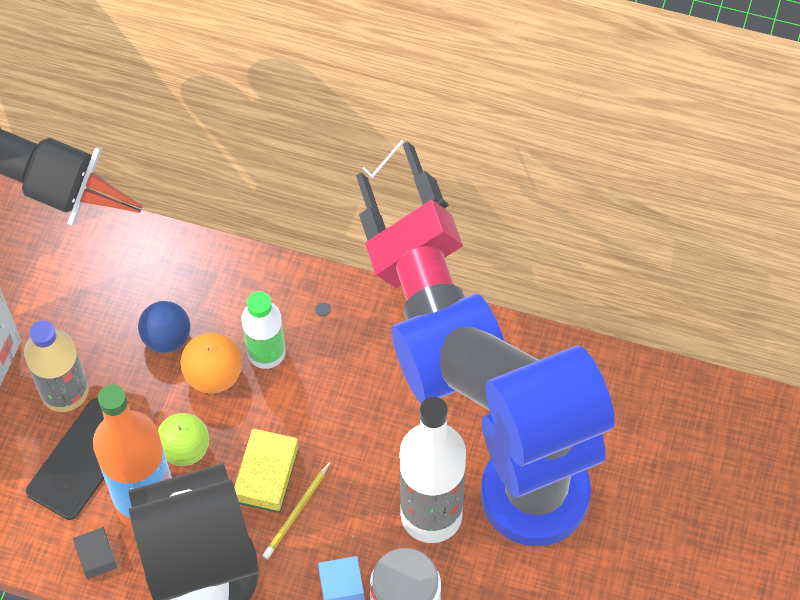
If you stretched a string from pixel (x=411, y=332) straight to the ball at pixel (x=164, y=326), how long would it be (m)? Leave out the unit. 0.34
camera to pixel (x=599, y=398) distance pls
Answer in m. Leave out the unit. 2.01
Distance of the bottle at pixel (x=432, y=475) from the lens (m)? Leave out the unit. 2.08
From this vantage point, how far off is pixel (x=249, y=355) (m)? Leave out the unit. 2.36
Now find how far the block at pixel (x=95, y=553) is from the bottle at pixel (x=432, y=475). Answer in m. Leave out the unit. 0.44
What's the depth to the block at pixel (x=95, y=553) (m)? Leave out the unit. 2.22
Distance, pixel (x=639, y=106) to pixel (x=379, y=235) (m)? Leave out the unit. 0.37
